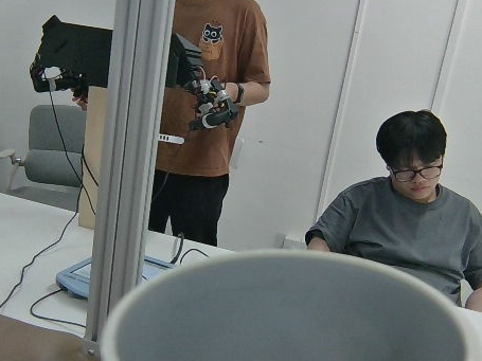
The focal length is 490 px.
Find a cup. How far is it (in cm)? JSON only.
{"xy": [264, 339], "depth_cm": 14.6}
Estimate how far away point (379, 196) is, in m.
1.559
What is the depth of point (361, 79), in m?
2.359
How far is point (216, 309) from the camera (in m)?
0.141
